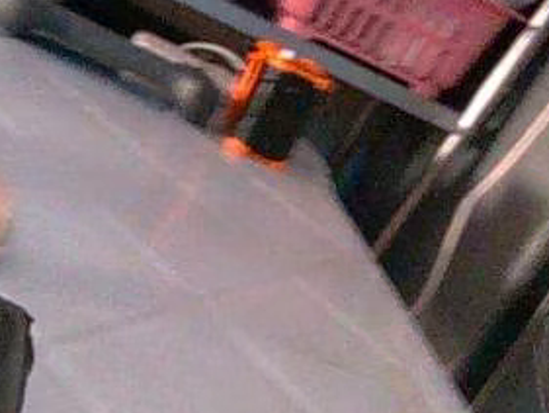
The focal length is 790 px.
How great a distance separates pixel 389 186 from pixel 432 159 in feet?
0.28

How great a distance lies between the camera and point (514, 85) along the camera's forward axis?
935 mm

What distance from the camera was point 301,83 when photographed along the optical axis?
2.201ft

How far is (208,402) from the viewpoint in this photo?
1.004 feet

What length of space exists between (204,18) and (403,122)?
0.31 m

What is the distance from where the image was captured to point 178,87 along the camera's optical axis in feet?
2.21

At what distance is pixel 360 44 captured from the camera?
90.7cm

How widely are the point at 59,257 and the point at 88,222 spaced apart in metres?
0.05

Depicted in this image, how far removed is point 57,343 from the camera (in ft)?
0.94

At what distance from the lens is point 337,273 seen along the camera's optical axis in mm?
530

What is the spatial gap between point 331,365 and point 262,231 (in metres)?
0.15

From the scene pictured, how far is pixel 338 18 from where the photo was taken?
88.9 cm

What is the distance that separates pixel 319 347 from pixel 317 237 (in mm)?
174

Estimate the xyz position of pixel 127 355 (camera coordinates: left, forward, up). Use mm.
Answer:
(59, 306, -59)

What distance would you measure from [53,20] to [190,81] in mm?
122

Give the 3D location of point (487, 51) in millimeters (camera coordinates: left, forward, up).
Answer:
(-244, 956, 177)

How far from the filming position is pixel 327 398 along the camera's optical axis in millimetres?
359

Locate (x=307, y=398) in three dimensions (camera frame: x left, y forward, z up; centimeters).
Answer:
(-1.5, 35.0, -8.6)
